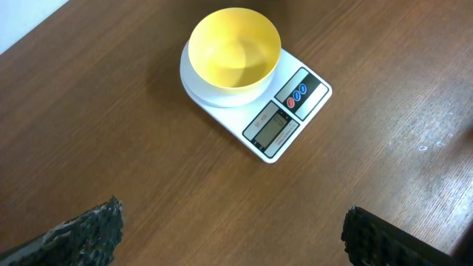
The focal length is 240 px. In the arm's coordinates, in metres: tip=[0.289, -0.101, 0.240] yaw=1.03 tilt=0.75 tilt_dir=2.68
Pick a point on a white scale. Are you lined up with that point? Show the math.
White scale: at (267, 114)
Where the gripper would land if it went straight down: (249, 208)
Offset right in the picture ≈ 0.028 m
Offset up in the picture ≈ 0.130 m
Picture right, in the arm's axes = (cos(yaw), sin(yaw)) = (cos(1.03), sin(1.03)) = (0.515, 0.857)
Picture up, in the arm's axes = (-sin(yaw), cos(yaw)) = (-0.857, 0.515)
Move = offset right × picture right + offset up × picture up = 0.028 × (0.515, 0.857) + 0.130 × (-0.857, 0.515) = (-0.097, 0.091) m
Goal = tip + move = (0.289, -0.101) + (-0.097, 0.091) = (0.192, -0.010) m
Length of the move = √((-0.097)² + 0.091²) = 0.133 m
Lined up (within 0.02 m)? 0.133 ≥ 0.02, so no
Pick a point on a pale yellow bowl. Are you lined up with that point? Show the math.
Pale yellow bowl: at (235, 40)
Where the gripper would land if it went straight down: (249, 208)
Offset right in the picture ≈ -0.017 m
Offset up in the picture ≈ 0.240 m
Picture right, in the arm's axes = (cos(yaw), sin(yaw)) = (cos(1.03), sin(1.03)) = (0.515, 0.857)
Picture up, in the arm's axes = (-sin(yaw), cos(yaw)) = (-0.857, 0.515)
Move = offset right × picture right + offset up × picture up = -0.017 × (0.515, 0.857) + 0.240 × (-0.857, 0.515) = (-0.214, 0.109) m
Goal = tip + move = (0.289, -0.101) + (-0.214, 0.109) = (0.075, 0.008) m
Length of the move = √((-0.214)² + 0.109²) = 0.240 m
Lined up (within 0.02 m)? 0.240 ≥ 0.02, so no
